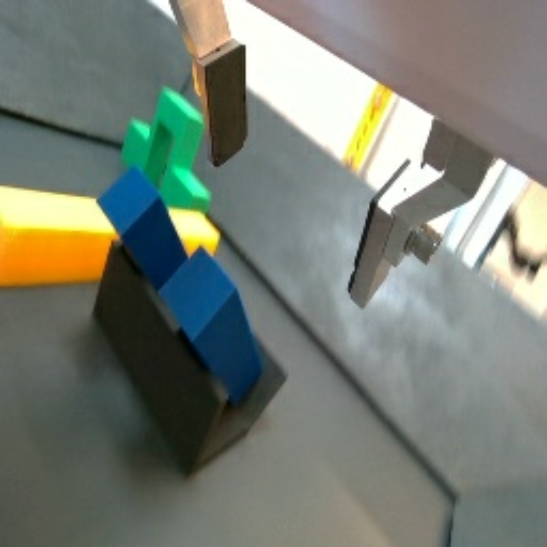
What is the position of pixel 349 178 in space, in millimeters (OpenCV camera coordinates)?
(122, -108, 495)

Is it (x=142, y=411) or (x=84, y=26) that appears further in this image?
(x=84, y=26)

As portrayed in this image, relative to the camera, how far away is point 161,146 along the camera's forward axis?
454 mm

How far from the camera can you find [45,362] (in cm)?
19.9

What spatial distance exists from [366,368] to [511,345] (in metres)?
0.168

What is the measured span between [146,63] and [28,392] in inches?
19.14

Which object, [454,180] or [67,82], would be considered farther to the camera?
[67,82]

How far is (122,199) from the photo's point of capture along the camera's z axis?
20.0 cm

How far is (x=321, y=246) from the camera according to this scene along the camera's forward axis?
452mm

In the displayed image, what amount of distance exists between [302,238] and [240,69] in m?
0.324

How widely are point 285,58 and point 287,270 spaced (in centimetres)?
37.8

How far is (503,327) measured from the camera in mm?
387

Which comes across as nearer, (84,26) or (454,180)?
(454,180)

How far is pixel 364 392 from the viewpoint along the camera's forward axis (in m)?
0.373

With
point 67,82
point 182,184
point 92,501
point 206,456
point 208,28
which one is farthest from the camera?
point 67,82

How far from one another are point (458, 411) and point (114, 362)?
0.341m

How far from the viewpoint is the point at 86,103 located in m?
0.460

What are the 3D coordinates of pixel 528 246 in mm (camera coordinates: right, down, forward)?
(676, -56, 855)

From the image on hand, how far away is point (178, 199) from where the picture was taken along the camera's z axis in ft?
1.350

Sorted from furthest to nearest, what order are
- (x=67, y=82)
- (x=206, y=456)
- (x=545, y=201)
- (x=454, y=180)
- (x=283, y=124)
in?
(x=545, y=201) → (x=283, y=124) → (x=67, y=82) → (x=206, y=456) → (x=454, y=180)

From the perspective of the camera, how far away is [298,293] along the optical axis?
16.83 inches

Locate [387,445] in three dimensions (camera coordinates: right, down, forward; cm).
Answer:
(12.1, 12.7, 33.2)

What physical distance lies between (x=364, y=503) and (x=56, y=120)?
1.563 ft
